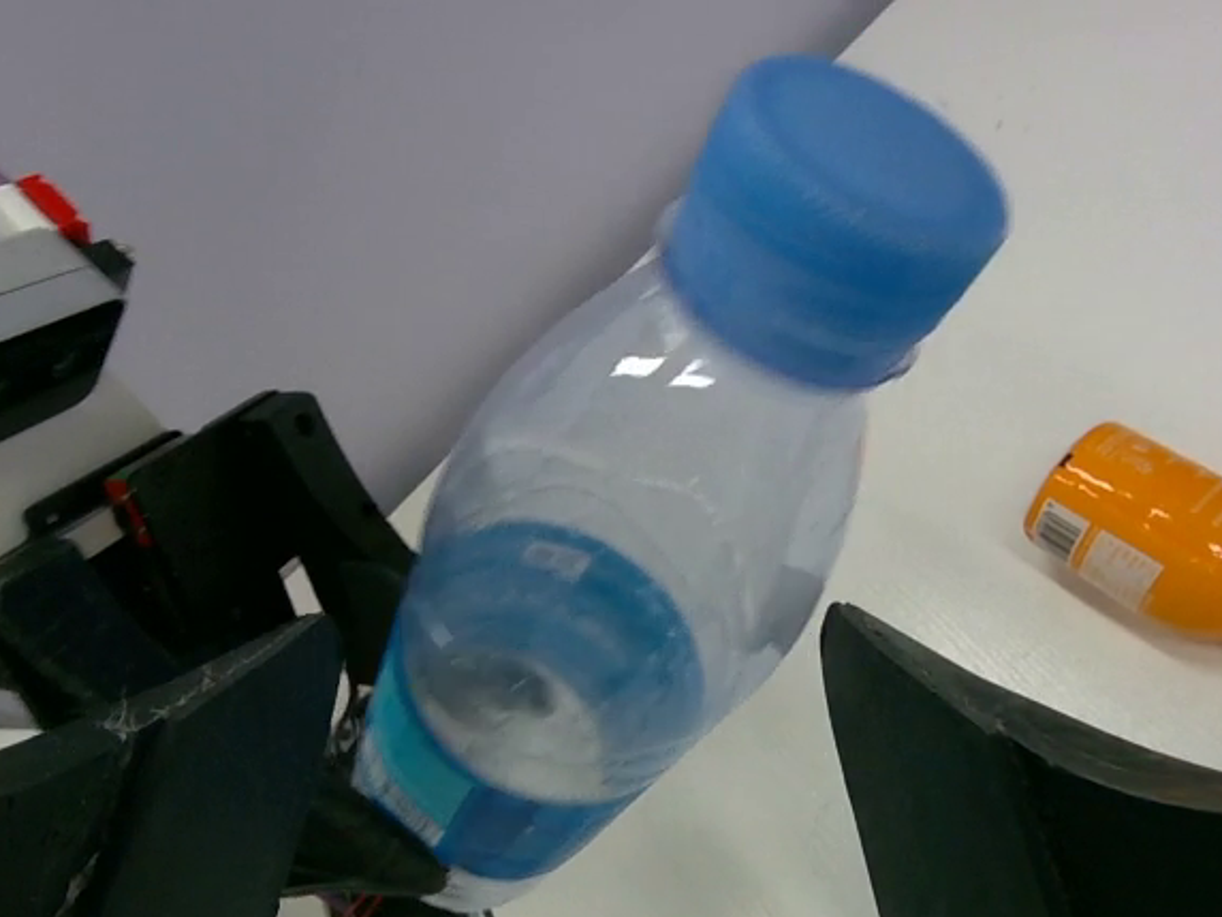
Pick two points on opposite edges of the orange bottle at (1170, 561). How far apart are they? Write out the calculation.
True size ~ 6.2 cm
Endpoints: (1142, 616), (1217, 474)
Size in pixels = sqrt((1217 - 1142)**2 + (616 - 474)**2) = 161 px
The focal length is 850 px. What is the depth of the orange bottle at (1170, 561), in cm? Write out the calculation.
Distance from the camera = focal length * true size / size in pixels = 850 * 6.2 / 161 = 32.7 cm
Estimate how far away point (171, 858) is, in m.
0.094
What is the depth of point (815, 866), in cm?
39.3
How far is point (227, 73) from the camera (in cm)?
52.2
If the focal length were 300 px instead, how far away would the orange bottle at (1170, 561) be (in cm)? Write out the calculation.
Distance from the camera = focal length * true size / size in pixels = 300 * 6.2 / 161 = 11.6 cm
